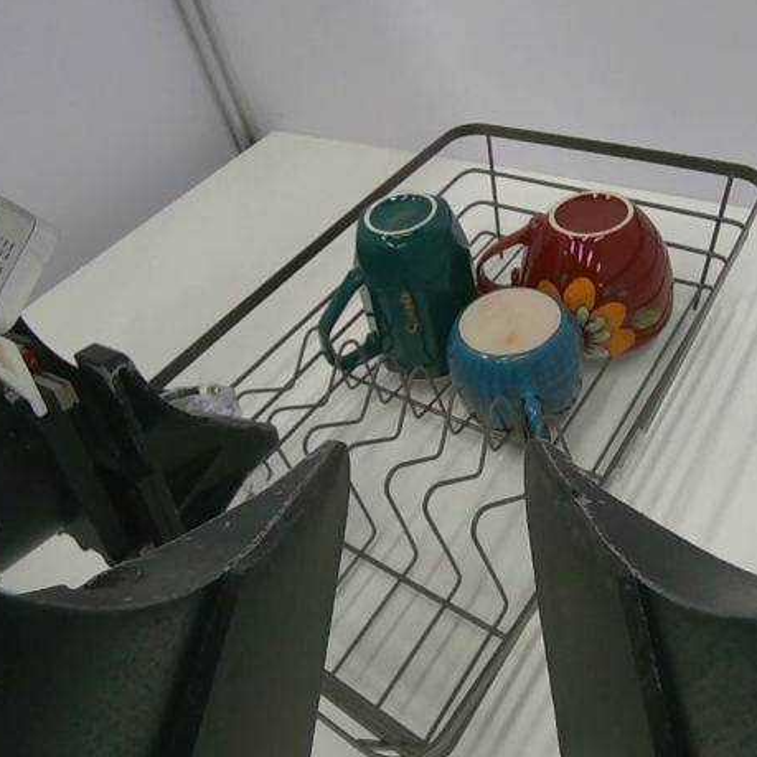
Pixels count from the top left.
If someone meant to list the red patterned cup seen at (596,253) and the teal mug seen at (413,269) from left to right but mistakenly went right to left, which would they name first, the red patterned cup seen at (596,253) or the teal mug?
the red patterned cup
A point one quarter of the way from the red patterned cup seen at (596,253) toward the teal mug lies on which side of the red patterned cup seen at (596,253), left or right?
left
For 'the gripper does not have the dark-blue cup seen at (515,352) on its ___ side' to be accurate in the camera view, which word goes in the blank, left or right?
left
